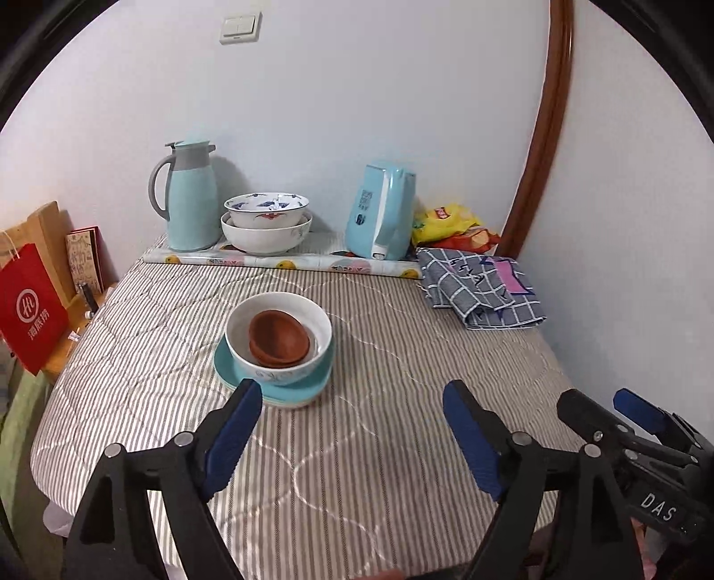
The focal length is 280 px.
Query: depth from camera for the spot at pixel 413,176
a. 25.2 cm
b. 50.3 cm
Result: b.
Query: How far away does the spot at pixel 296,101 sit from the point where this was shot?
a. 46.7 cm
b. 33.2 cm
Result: a.
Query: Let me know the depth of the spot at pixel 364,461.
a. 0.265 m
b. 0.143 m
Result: a.
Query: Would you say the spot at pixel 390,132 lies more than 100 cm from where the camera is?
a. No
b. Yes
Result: a.
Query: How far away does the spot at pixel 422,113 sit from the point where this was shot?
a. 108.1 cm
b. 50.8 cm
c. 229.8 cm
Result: b.
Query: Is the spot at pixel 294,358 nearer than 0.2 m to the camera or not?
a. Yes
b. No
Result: b.
